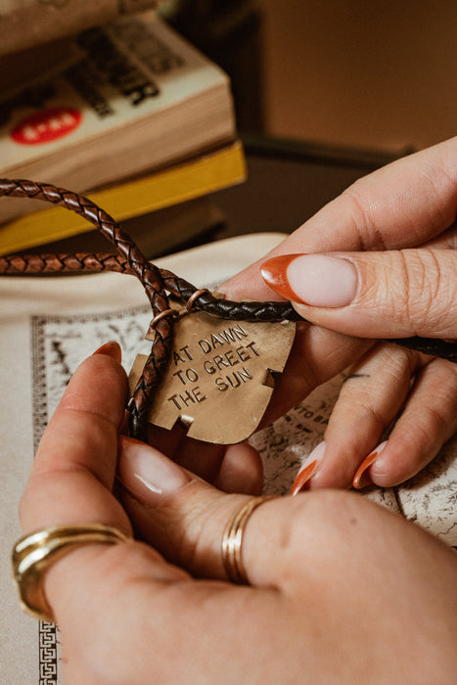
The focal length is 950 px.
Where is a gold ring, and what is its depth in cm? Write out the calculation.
Pixel: (47, 555)
Opposite edges: (18, 590), (102, 524)
Apparent size = √((102 − 18)² + (590 − 524)²) = 107 px
Physical size ≈ 1.8 cm
Depth = focal length × physical size / apparent size = 950 × 1.8 / 107 = 16.0 cm
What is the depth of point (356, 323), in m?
0.208
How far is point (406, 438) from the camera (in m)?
0.215
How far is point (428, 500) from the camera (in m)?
0.215
